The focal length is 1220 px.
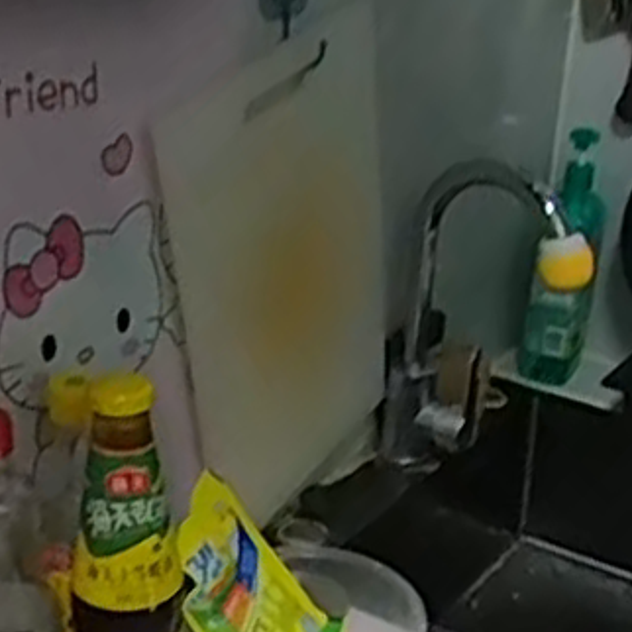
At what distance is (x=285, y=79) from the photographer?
910 millimetres

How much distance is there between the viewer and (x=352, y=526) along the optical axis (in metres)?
1.10

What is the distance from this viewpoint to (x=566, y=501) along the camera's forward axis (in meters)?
1.40

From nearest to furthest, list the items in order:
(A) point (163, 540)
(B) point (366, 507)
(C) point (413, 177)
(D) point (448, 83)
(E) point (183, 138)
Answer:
(A) point (163, 540), (E) point (183, 138), (C) point (413, 177), (B) point (366, 507), (D) point (448, 83)

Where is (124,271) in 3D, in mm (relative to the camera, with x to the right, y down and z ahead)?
(-127, -29, 833)

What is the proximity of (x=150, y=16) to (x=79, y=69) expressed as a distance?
5.3 cm

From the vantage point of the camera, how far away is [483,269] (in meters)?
1.25

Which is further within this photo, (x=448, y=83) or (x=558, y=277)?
(x=448, y=83)

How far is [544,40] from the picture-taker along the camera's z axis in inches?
51.81

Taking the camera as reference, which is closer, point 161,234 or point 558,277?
point 161,234

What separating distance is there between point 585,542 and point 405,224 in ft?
1.85

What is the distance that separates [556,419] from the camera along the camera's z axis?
135.4 cm

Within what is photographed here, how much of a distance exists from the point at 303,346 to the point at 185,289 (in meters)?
0.19

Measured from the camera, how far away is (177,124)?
815 millimetres

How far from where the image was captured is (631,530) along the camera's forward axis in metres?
1.36

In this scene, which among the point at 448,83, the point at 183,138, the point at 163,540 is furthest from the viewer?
the point at 448,83

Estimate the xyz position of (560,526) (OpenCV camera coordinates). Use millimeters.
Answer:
(289, 249, 1412)

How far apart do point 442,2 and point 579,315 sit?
35.9cm

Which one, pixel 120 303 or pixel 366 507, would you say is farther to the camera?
pixel 366 507

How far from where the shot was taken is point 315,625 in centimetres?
86.7

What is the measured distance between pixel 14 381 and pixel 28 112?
164 mm

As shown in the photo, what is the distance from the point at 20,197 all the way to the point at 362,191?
33.7 cm

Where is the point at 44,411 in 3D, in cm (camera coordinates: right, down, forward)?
(-17.2, 6.1, 78.7)
